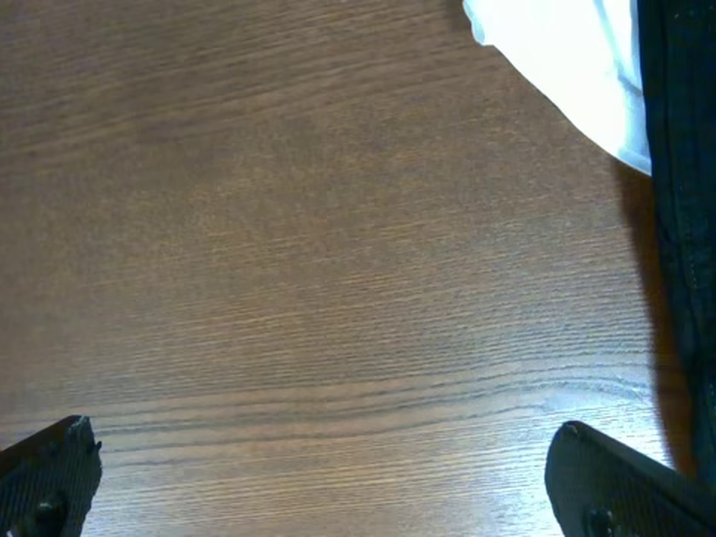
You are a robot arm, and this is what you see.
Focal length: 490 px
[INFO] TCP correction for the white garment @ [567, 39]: 115mm to the right; 75mm up
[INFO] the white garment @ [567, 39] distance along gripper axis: 180mm
